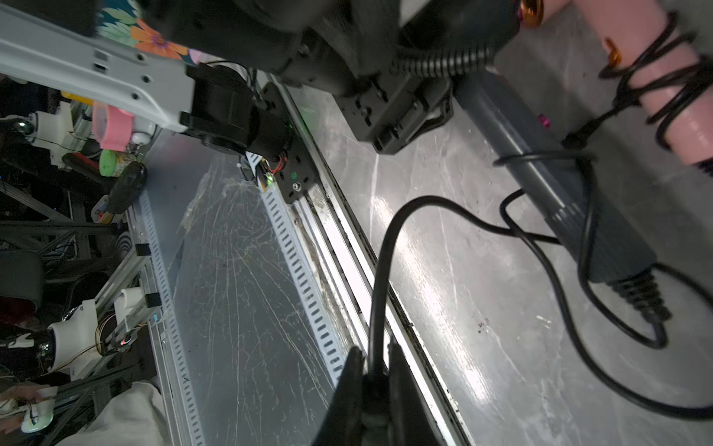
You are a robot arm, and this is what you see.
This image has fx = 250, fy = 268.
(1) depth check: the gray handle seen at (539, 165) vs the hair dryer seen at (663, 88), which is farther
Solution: hair dryer
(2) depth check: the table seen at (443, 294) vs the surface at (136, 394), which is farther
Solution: surface at (136, 394)
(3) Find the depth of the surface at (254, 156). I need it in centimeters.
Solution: 45.2
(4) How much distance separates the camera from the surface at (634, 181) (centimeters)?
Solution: 21.4
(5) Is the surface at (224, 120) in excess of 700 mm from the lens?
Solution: no
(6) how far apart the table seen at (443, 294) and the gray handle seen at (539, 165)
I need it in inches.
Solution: 6.7
